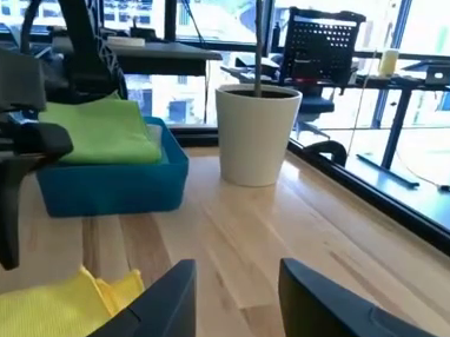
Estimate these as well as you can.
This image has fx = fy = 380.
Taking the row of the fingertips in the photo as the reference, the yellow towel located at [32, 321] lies below it.
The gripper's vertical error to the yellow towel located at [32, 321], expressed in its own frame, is 129 millimetres down.
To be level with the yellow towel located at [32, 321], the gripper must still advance 149 millimetres.
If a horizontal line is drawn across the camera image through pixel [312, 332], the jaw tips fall above it.
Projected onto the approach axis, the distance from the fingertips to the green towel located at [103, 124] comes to 381 millimetres.
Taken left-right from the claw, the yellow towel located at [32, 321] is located 145 millimetres to the left.
